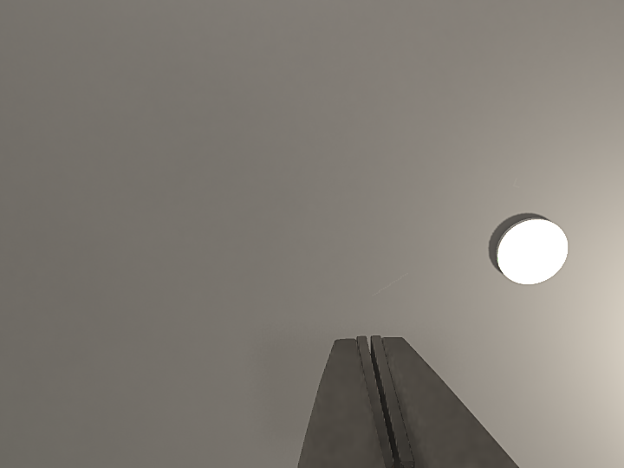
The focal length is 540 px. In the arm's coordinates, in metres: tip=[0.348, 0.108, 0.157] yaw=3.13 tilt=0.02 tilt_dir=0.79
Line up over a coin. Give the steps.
Coin: at (531, 250)
Where the gripper would land: (339, 196)
Gap right in the image ≈ 0.068 m
Gap up in the image ≈ -0.022 m
Image right, in the arm's axes = (cos(yaw), sin(yaw)) = (cos(3.13), sin(3.13)) = (-1.000, 0.012)
Image up, in the arm's axes = (-sin(yaw), cos(yaw)) = (-0.012, -1.000)
Move = gap right × image right + gap up × image up = 0.068 × (-1.000, 0.012) + (-0.022) × (-0.012, -1.000) = (-0.068, 0.023) m
Goal = tip + move = (0.348, 0.108) + (-0.068, 0.023) = (0.280, 0.131) m
Length of the move = √((-0.068)² + 0.023²) = 0.072 m
Lined up before the move (within 0.02 m)? 0.072 ≥ 0.02, so no
